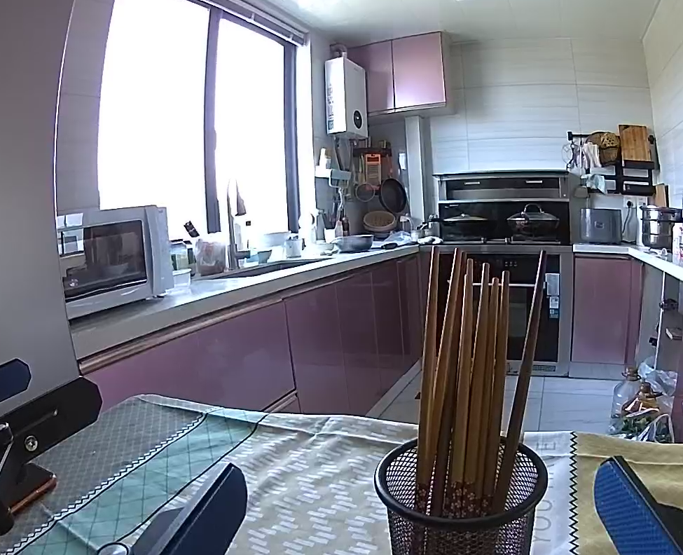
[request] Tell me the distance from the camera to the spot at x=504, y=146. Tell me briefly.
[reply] The spot at x=504, y=146 sits about 2.77 metres away.
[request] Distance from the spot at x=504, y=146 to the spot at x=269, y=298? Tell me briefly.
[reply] The distance is about 2.21 metres.
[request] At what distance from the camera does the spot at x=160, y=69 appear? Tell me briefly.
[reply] Maybe 1.67 metres.
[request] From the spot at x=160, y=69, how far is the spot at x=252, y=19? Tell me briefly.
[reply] Looks like 0.72 metres.
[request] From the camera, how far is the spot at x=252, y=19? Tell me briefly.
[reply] About 2.09 metres.
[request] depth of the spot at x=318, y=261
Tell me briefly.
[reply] I'd estimate 1.95 metres.
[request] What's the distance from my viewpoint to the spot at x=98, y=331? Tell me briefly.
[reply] The camera is 0.77 metres from the spot at x=98, y=331.
